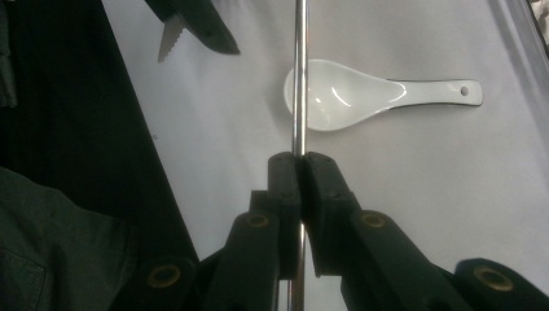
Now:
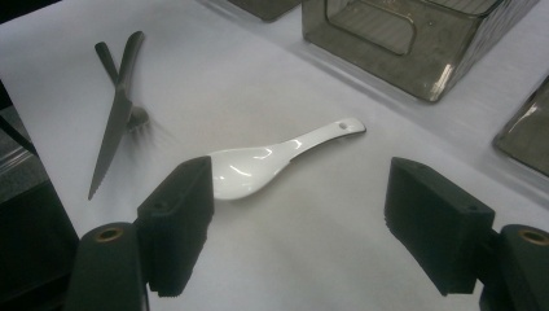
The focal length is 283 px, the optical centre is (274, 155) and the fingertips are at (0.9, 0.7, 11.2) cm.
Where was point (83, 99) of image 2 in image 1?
out of view
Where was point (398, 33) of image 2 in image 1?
out of view
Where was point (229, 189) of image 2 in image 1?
[312, 113]
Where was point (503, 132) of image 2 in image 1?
out of view
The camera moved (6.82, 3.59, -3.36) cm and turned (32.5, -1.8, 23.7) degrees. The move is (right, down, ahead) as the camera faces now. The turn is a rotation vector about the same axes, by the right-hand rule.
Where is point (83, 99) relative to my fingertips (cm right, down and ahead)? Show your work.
In image 1: out of view, so can't triangulate
Depth by eye ≈ 27.8 cm
Right of the camera ≈ -19.0 cm
Down from the camera ≈ -5.6 cm
From the fingertips = (right, down, depth) - fingertips = (-19.0, -5.6, 27.8) - (0.9, 0.7, 11.2) = (-19.9, -6.3, 16.6) cm
Between the fingers? no
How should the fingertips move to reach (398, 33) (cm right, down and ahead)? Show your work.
In image 1: out of view, so can't triangulate
Depth by eye ≈ 20.9 cm
Right of the camera ≈ 9.3 cm
Down from the camera ≈ -9.2 cm
From the fingertips = (right, down, depth) - fingertips = (9.3, -9.2, 20.9) - (0.9, 0.7, 11.2) = (8.4, -9.9, 9.7) cm
Between the fingers? no
